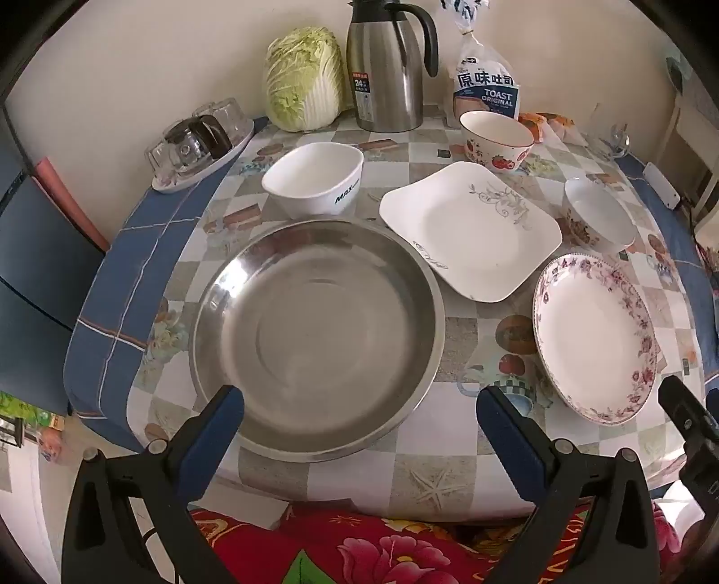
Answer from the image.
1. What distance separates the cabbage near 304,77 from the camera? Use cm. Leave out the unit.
32
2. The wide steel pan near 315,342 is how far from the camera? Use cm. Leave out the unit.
25
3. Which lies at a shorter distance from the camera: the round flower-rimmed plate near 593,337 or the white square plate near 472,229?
round flower-rimmed plate
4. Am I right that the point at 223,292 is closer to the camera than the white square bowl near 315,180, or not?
yes
